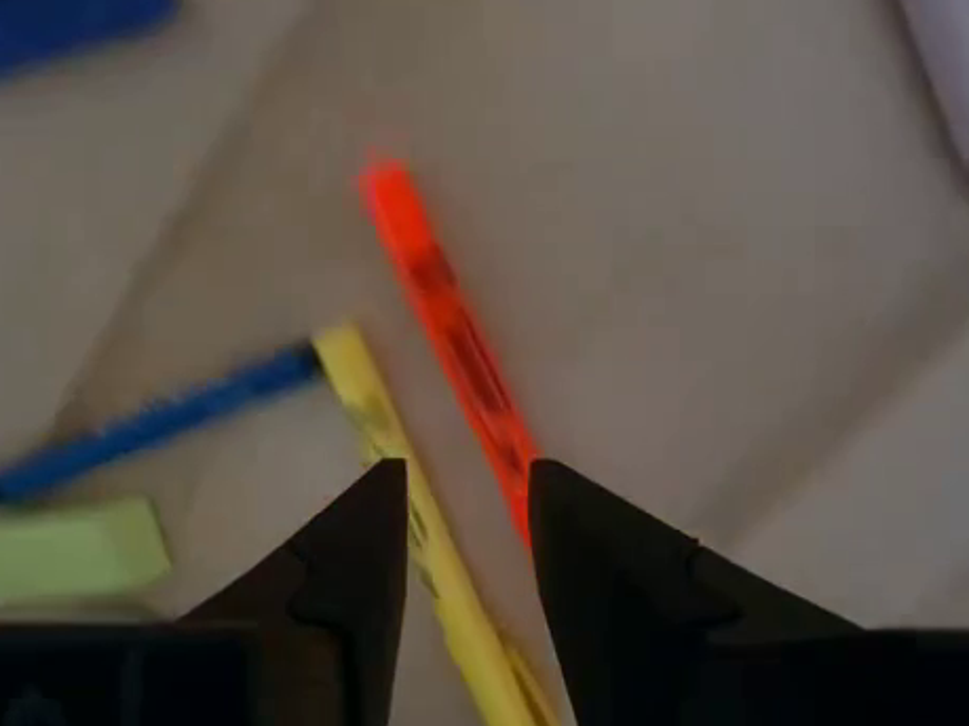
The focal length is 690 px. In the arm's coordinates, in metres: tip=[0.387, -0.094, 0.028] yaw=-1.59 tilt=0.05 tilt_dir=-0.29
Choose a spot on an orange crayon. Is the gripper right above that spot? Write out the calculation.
Orange crayon: at (442, 317)
Going straight down, the gripper lands at: (462, 421)
Offset right in the picture ≈ -0.004 m
Offset up in the picture ≈ 0.022 m
Picture right, in the arm's axes = (cos(yaw), sin(yaw)) = (cos(-1.59), sin(-1.59)) = (-0.019, -1.000)
Picture up, in the arm's axes = (-sin(yaw), cos(yaw)) = (1.000, -0.019)
Move = offset right × picture right + offset up × picture up = -0.004 × (-0.019, -1.000) + 0.022 × (1.000, -0.019) = (0.022, 0.004) m
Goal = tip + move = (0.387, -0.094) + (0.022, 0.004) = (0.409, -0.090) m
Distance to move = √(0.022² + 0.004²) = 0.022 m
Lined up (within 0.02 m)? 0.022 ≥ 0.02, so no
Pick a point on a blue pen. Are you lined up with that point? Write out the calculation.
Blue pen: at (146, 427)
Going straight down, the gripper lands at: (462, 421)
Offset right in the picture ≈ -0.065 m
Offset up in the picture ≈ -0.001 m
Picture right, in the arm's axes = (cos(yaw), sin(yaw)) = (cos(-1.59), sin(-1.59)) = (-0.019, -1.000)
Picture up, in the arm's axes = (-sin(yaw), cos(yaw)) = (1.000, -0.019)
Move = offset right × picture right + offset up × picture up = -0.065 × (-0.019, -1.000) + (-0.001) × (1.000, -0.019) = (0.000, 0.065) m
Goal = tip + move = (0.387, -0.094) + (0.000, 0.065) = (0.387, -0.029) m
Distance to move = √(0.000² + 0.065²) = 0.065 m
Lined up (within 0.02 m)? 0.065 ≥ 0.02, so no
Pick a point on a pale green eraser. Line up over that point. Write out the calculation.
Pale green eraser: at (47, 553)
Going straight down, the gripper lands at: (462, 421)
Offset right in the picture ≈ -0.093 m
Offset up in the picture ≈ -0.033 m
Picture right, in the arm's axes = (cos(yaw), sin(yaw)) = (cos(-1.59), sin(-1.59)) = (-0.019, -1.000)
Picture up, in the arm's axes = (-sin(yaw), cos(yaw)) = (1.000, -0.019)
Move = offset right × picture right + offset up × picture up = -0.093 × (-0.019, -1.000) + (-0.033) × (1.000, -0.019) = (-0.031, 0.094) m
Goal = tip + move = (0.387, -0.094) + (-0.031, 0.094) = (0.356, 0.000) m
Distance to move = √((-0.031)² + 0.094²) = 0.099 m
Lined up before moving (within 0.02 m)? 0.099 ≥ 0.02, so no
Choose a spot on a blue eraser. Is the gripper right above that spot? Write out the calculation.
Blue eraser: at (30, 28)
Going straight down, the gripper lands at: (462, 421)
Offset right in the picture ≈ -0.073 m
Offset up in the picture ≈ 0.074 m
Picture right, in the arm's axes = (cos(yaw), sin(yaw)) = (cos(-1.59), sin(-1.59)) = (-0.019, -1.000)
Picture up, in the arm's axes = (-sin(yaw), cos(yaw)) = (1.000, -0.019)
Move = offset right × picture right + offset up × picture up = -0.073 × (-0.019, -1.000) + 0.074 × (1.000, -0.019) = (0.075, 0.072) m
Goal = tip + move = (0.387, -0.094) + (0.075, 0.072) = (0.462, -0.022) m
Distance to move = √(0.075² + 0.072²) = 0.104 m
Lined up (within 0.02 m)? 0.104 ≥ 0.02, so no
